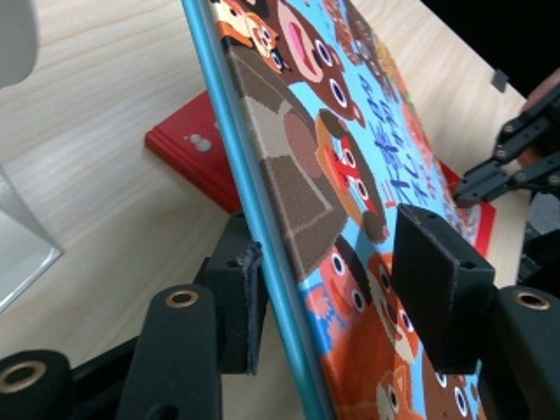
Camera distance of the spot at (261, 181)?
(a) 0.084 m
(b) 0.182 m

a

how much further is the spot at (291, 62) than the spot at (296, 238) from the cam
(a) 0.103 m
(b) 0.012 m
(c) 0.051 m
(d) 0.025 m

c

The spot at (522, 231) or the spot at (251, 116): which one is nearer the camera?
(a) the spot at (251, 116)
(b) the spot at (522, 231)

a

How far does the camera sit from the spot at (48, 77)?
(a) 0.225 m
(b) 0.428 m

a

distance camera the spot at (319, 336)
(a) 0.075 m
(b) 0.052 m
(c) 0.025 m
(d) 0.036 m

a

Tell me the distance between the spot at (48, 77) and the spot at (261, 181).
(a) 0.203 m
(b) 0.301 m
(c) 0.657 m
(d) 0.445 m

a

